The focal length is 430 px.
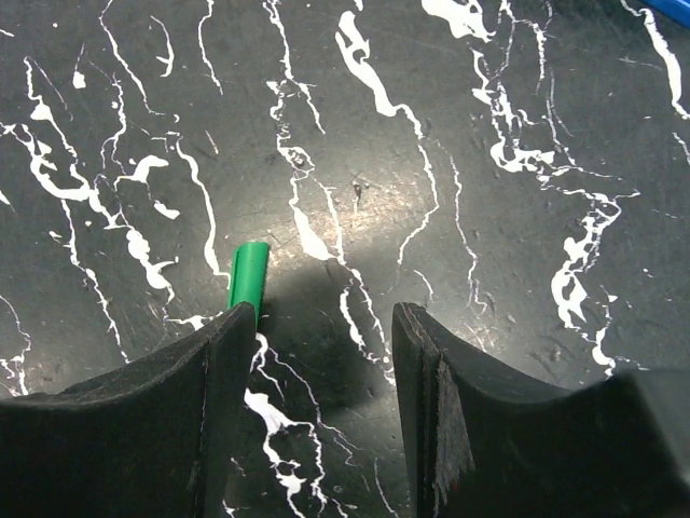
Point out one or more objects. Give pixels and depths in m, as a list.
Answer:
- small green cap (248, 278): 0.177 m

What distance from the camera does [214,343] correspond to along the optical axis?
0.10 meters

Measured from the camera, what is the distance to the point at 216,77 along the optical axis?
18.8 centimetres

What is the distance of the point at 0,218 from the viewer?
0.585 ft

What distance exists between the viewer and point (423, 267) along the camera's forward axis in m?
0.20

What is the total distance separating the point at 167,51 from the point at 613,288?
235mm

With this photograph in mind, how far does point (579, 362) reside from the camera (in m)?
0.20

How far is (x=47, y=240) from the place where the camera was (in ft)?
0.59

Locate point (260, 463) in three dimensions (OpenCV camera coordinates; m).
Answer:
(-0.038, 0.088, 0.186)

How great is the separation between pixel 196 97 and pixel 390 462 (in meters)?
0.18

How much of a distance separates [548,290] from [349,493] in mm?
131

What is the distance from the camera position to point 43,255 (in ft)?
0.59

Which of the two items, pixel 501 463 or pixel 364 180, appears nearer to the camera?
pixel 501 463

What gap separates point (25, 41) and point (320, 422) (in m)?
0.21

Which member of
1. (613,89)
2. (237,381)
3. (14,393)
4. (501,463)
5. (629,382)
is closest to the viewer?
(629,382)

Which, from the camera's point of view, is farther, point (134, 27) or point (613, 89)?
point (613, 89)

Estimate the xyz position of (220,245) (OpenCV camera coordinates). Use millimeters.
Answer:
(-55, -8, 187)

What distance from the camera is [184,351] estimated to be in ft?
0.31
